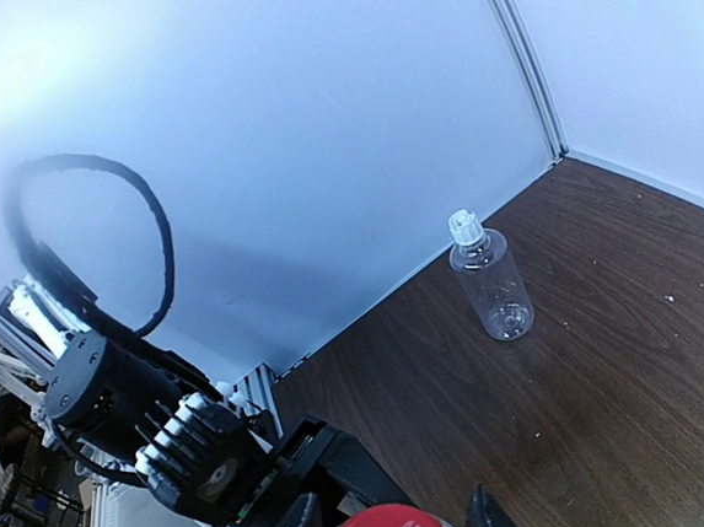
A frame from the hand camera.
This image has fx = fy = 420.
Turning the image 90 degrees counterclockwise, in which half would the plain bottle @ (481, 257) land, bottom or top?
top
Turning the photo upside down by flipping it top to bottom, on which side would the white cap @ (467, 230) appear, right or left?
right
